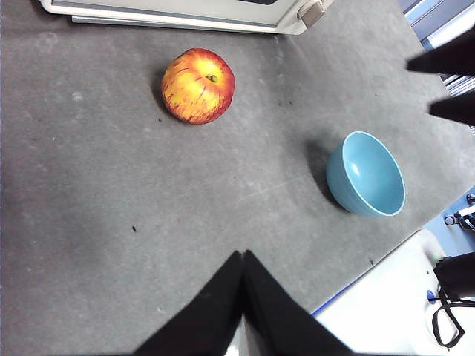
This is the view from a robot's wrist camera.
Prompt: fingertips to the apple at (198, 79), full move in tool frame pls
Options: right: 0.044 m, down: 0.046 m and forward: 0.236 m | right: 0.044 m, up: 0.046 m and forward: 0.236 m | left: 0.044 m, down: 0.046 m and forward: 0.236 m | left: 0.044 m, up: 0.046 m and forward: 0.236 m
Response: left: 0.044 m, up: 0.046 m and forward: 0.236 m

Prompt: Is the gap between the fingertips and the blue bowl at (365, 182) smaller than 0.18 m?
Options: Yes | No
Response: No

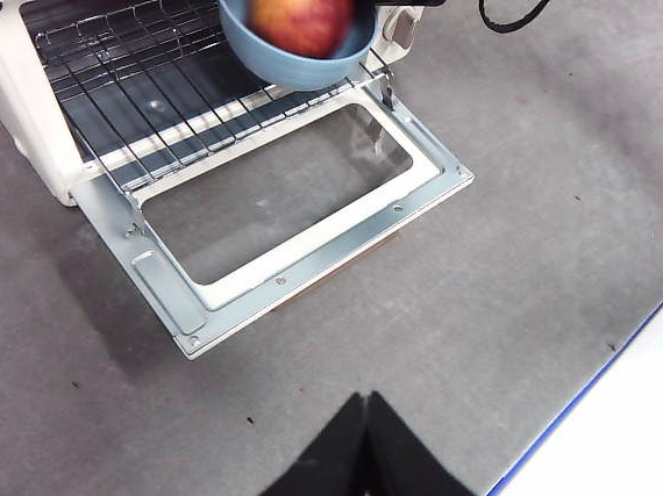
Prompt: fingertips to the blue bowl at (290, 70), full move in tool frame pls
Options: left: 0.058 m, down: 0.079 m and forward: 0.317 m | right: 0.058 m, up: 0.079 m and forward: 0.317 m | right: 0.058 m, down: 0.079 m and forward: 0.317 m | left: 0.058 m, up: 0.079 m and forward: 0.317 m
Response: left: 0.058 m, up: 0.079 m and forward: 0.317 m

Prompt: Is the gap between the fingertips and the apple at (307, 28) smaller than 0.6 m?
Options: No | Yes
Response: Yes

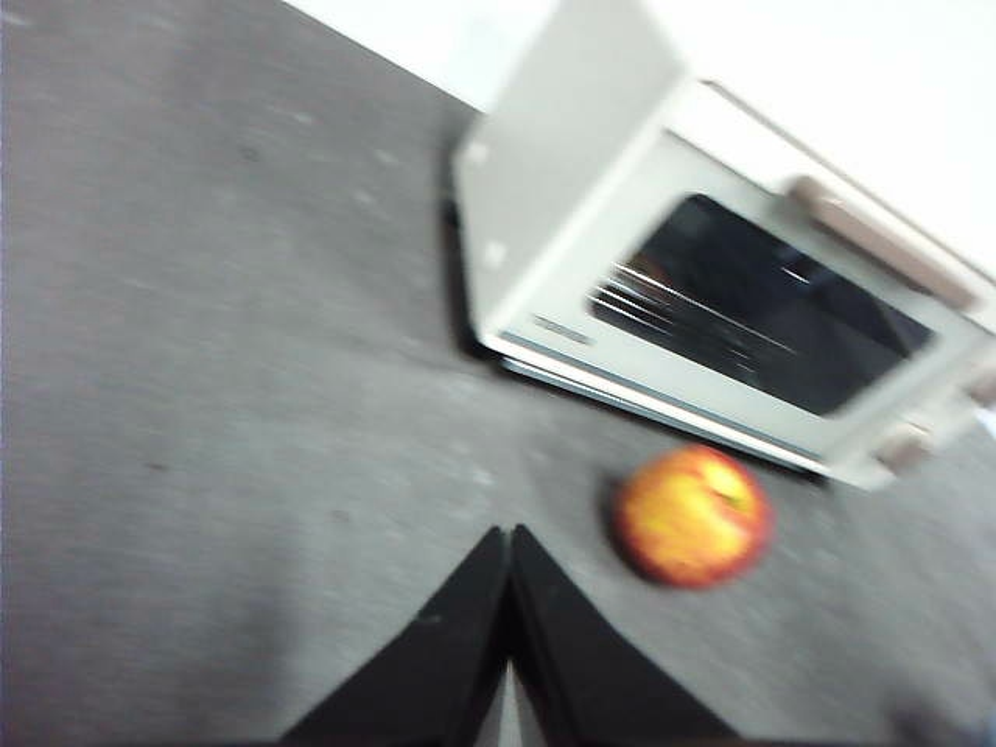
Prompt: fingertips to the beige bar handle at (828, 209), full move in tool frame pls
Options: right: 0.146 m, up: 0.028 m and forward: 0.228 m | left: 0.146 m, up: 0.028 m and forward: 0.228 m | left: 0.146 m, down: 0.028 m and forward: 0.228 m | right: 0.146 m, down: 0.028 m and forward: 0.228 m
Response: right: 0.146 m, up: 0.028 m and forward: 0.228 m

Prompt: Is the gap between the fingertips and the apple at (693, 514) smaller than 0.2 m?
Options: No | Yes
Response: No

